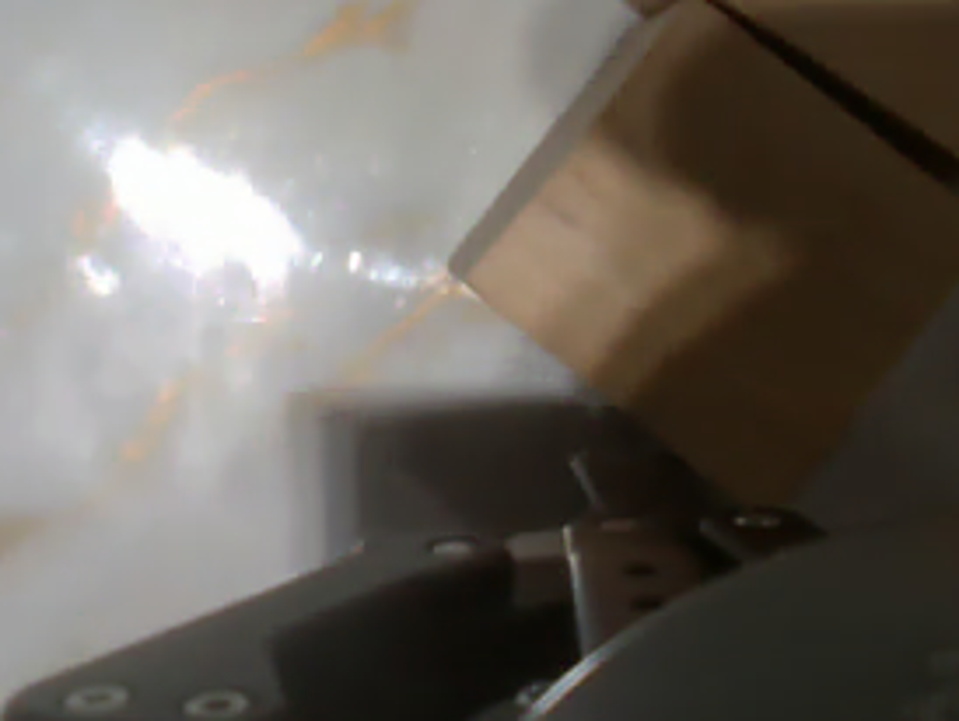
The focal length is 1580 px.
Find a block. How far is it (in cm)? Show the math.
Position in the image: (722, 250)
Edge pixels: (607, 398), (836, 106)
Size in the image = sqrt((836 - 607)^2 + (398 - 106)^2) = 371 px
Actual size ≈ 4.8 cm
Depth = focal length * actual size / size in the image = 1580 * 4.8 / 371 = 20.4 cm
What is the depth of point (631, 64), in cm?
21.0
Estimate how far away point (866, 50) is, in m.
0.205
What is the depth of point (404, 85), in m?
0.255
